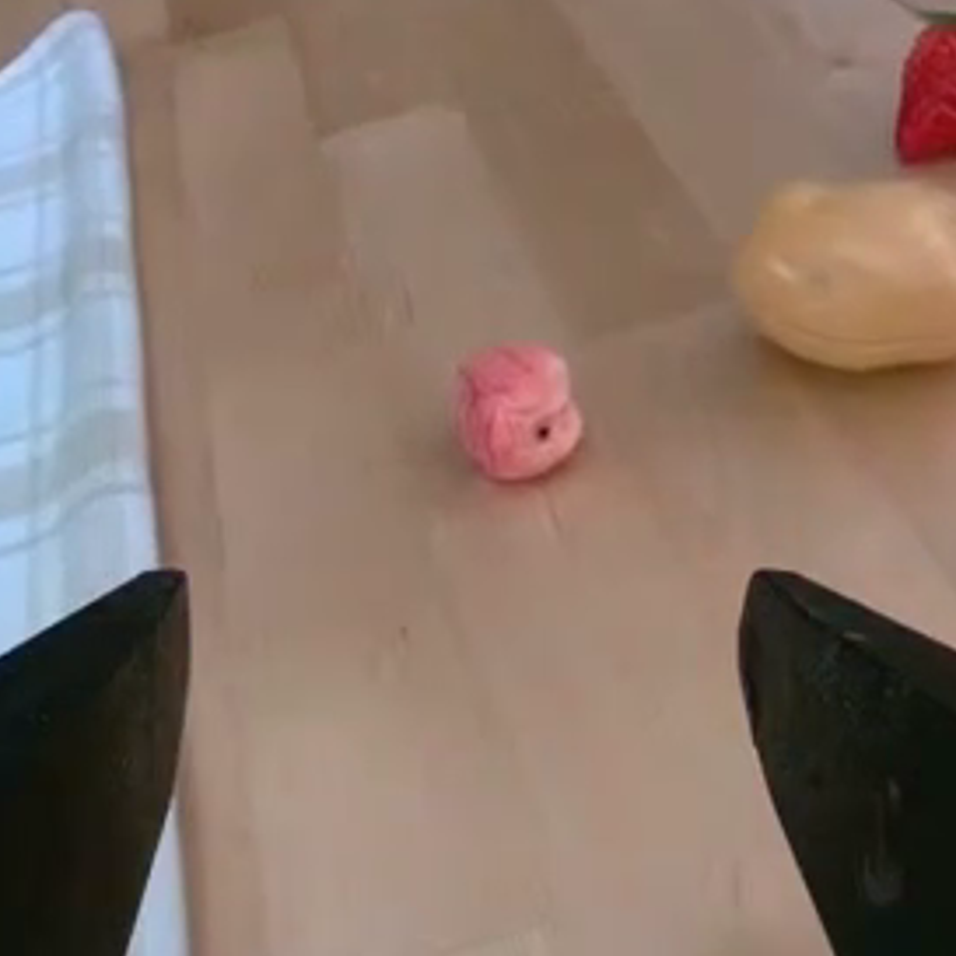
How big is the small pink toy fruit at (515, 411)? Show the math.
Physical span: about 3.0 cm
Endpoints: (497, 346), (534, 478)
Span in pixels = sqrt((534 - 497)^2 + (478 - 346)^2) = 137 px
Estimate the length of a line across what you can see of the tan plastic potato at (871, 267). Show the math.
Physical span: about 3.9 cm
Endpoints: (871, 183), (871, 369)
Span in pixels = 369 - 183 = 186 px
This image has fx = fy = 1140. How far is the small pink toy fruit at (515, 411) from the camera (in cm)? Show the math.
Distance = focal length * physical span / span in pixels = 1140 * 3.0 / 137 = 25.0 cm
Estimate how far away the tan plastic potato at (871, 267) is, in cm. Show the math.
Distance = focal length * physical span / span in pixels = 1140 * 3.9 / 186 = 23.9 cm
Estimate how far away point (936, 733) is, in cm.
7.5
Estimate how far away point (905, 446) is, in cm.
23.8
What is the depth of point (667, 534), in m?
0.24
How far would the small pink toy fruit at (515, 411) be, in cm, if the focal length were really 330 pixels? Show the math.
Distance = focal length * physical span / span in pixels = 330 * 3.0 / 137 = 7.2 cm
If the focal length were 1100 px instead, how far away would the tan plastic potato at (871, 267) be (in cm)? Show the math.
Distance = focal length * physical span / span in pixels = 1100 * 3.9 / 186 = 23.1 cm
